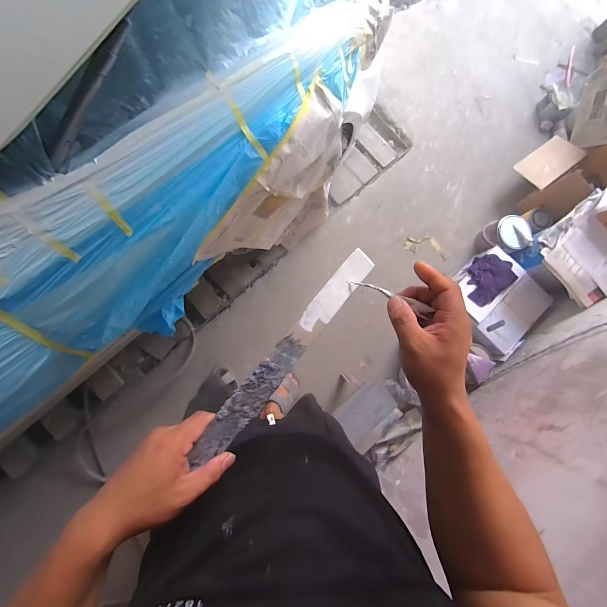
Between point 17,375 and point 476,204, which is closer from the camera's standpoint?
point 17,375

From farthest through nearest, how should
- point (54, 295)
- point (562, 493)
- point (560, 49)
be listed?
point (560, 49)
point (562, 493)
point (54, 295)

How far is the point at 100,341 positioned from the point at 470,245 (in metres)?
1.586

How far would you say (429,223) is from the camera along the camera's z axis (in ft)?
4.880

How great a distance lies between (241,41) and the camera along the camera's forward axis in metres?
0.575

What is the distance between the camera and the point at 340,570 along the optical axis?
0.242 m

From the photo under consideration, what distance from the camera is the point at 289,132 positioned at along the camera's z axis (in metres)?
0.663

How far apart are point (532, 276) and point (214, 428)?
5.295 feet

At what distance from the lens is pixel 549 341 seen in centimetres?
117.5

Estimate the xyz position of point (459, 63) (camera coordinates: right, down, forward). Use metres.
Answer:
(0.860, -1.325, 1.628)

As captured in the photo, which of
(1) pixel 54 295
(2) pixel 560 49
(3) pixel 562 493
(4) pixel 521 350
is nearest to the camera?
(1) pixel 54 295

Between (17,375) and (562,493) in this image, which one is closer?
(17,375)

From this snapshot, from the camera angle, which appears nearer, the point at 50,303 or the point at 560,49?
the point at 50,303

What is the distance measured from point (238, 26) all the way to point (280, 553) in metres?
0.817

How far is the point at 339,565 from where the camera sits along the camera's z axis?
0.246 metres

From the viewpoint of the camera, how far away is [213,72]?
558 mm

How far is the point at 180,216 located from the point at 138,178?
4.35 inches

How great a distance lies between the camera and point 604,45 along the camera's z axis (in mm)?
1705

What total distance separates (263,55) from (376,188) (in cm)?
97.7

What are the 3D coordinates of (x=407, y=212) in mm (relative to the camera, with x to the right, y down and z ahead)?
(521, -456, 1481)

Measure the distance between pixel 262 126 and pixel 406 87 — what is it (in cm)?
138.1

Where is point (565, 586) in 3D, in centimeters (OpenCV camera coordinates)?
(52.5, 56.6, 58.9)

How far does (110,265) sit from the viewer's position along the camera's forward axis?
60.2 cm
